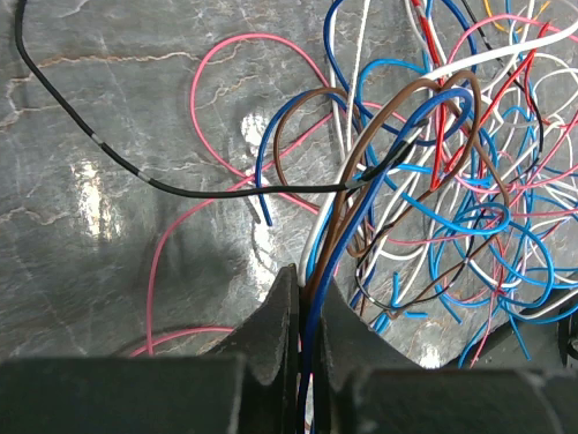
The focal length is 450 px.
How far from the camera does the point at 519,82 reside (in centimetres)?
27.5

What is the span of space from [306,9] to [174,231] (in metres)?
0.093

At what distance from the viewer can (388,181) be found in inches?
7.73

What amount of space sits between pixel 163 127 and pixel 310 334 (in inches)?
3.04

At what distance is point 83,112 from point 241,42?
5.6 cm

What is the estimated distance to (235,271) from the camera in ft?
0.508

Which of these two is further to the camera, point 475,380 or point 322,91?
point 322,91

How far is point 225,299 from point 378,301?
0.085 metres

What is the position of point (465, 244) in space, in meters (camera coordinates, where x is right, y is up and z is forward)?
(0.102, -0.016, 0.255)

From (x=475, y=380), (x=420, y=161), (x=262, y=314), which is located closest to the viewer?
(x=475, y=380)

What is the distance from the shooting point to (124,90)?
0.412 feet

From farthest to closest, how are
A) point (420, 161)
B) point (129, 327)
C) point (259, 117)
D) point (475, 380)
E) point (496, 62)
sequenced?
1. point (496, 62)
2. point (420, 161)
3. point (259, 117)
4. point (129, 327)
5. point (475, 380)

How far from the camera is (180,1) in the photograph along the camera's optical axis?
0.436 ft

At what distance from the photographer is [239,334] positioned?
91 millimetres

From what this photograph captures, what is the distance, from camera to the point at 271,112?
0.518 feet

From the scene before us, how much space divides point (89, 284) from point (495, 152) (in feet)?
0.749

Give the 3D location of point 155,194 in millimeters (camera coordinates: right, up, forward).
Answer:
(-39, 7, 134)

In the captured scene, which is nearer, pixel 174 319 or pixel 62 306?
pixel 62 306

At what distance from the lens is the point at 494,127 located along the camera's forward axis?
10.31 inches

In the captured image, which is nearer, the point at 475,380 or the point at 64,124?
the point at 475,380

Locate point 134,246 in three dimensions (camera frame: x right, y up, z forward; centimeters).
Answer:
(-4.4, -0.8, 13.1)

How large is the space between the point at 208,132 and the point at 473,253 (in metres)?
0.183

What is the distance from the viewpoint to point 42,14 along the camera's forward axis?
0.111 metres
